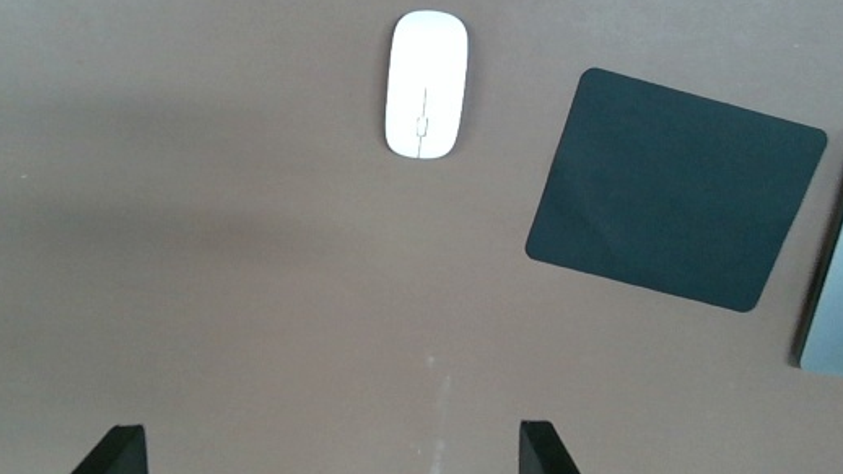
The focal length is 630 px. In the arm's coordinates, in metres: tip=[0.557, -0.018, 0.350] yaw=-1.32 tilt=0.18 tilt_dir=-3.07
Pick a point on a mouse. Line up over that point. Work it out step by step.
Mouse: at (430, 38)
Spot straight below the gripper: (377, 157)
Gap right in the picture ≈ 0.041 m
Gap up in the picture ≈ 0.093 m
Picture right, in the arm's axes = (cos(yaw), sin(yaw)) = (cos(-1.32), sin(-1.32)) = (0.248, -0.969)
Picture up, in the arm's axes = (-sin(yaw), cos(yaw)) = (0.969, 0.248)
Move = gap right × picture right + gap up × picture up = 0.041 × (0.248, -0.969) + 0.093 × (0.969, 0.248) = (0.100, -0.017) m
New position = tip + move = (0.557, -0.018) + (0.100, -0.017) = (0.657, -0.035) m
Length of the move = √(0.100² + (-0.017)²) = 0.101 m
Lined up to begin with (within 0.02 m)? 0.101 ≥ 0.02, so no
